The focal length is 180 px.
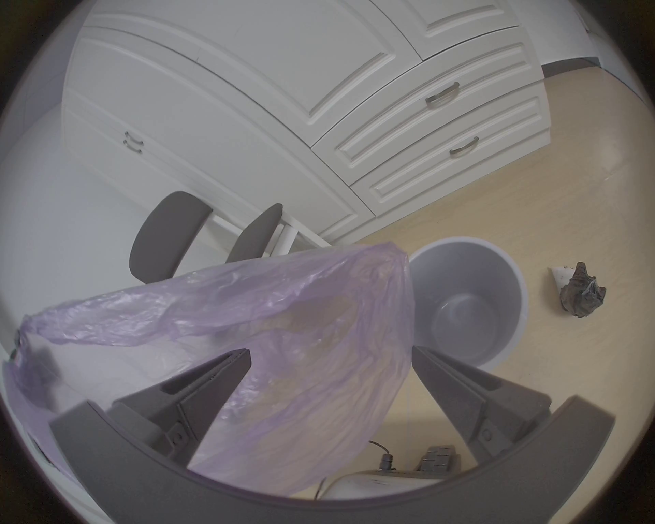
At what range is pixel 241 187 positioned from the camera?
0.598 metres

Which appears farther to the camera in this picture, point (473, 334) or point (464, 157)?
point (464, 157)

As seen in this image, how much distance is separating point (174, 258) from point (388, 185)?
82.1cm

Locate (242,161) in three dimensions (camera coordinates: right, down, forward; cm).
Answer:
(-28.7, -33.9, 51.1)

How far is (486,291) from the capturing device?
293 millimetres

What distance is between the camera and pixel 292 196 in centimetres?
62.8

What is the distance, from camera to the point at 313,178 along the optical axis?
565 millimetres

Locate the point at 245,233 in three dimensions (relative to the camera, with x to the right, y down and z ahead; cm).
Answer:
(-28.4, -10.0, 57.4)

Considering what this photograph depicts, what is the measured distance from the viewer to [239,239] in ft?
2.035

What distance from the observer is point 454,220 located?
51.3 centimetres

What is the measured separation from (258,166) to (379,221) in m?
0.507

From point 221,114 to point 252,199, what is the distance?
12.96 inches

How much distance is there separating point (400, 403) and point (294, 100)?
2.810ft

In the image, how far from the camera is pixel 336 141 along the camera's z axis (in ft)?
1.487

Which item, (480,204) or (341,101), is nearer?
(341,101)

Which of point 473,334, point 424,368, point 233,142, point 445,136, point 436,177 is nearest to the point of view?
point 424,368

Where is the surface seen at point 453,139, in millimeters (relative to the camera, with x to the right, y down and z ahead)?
(381, -371, 395)

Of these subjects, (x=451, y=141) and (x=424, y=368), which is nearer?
(x=424, y=368)

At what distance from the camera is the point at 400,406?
0.373m

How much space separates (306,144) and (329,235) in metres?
0.406

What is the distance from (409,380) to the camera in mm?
398

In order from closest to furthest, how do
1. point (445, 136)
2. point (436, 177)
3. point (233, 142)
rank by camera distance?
1. point (445, 136)
2. point (233, 142)
3. point (436, 177)

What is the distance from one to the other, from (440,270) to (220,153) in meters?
0.722
